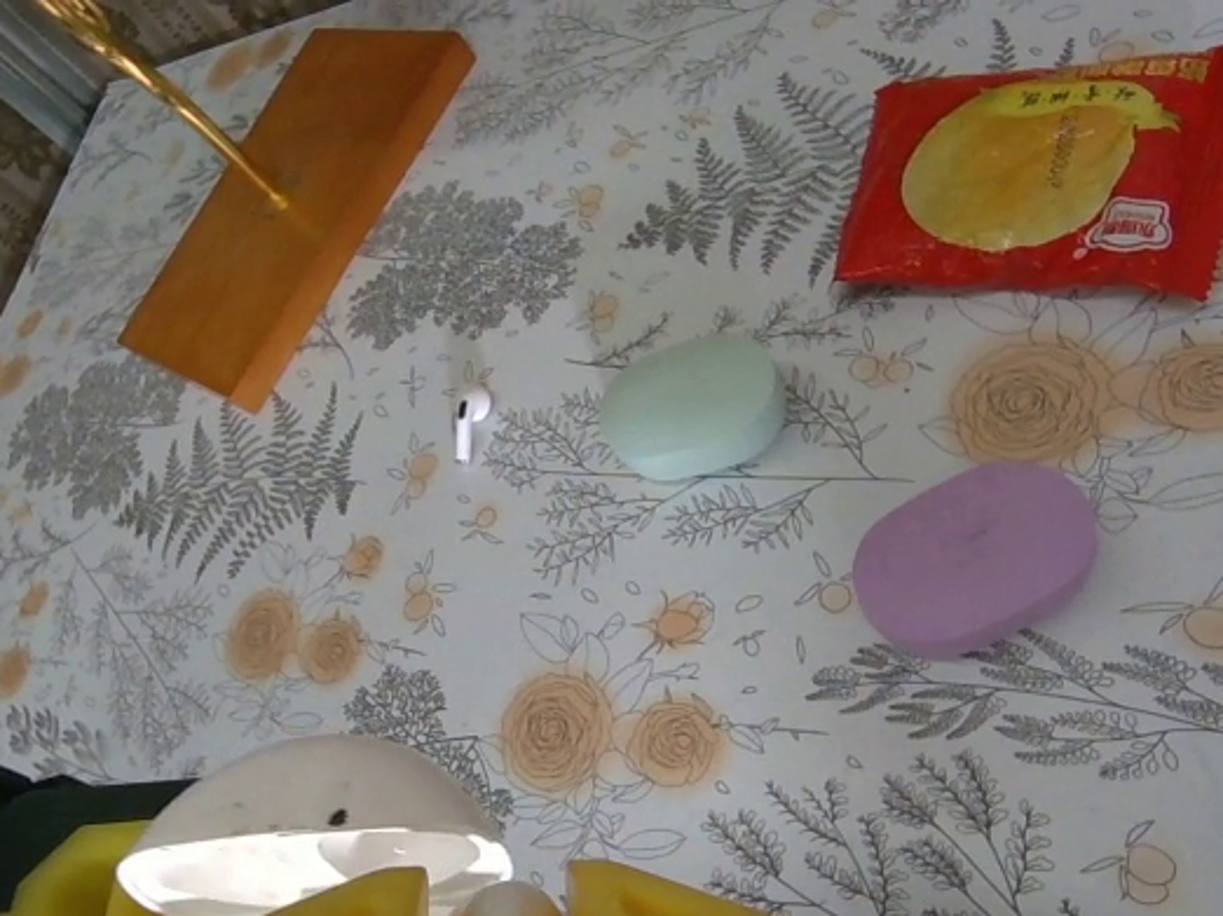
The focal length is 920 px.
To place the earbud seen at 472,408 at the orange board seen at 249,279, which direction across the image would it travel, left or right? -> left
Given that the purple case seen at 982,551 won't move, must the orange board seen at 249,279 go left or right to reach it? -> right
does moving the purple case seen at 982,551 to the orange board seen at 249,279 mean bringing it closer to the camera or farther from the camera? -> farther
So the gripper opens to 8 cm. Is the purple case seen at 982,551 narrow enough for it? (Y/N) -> Y
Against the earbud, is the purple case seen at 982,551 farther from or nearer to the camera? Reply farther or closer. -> closer
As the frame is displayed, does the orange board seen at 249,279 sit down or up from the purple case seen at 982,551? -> up
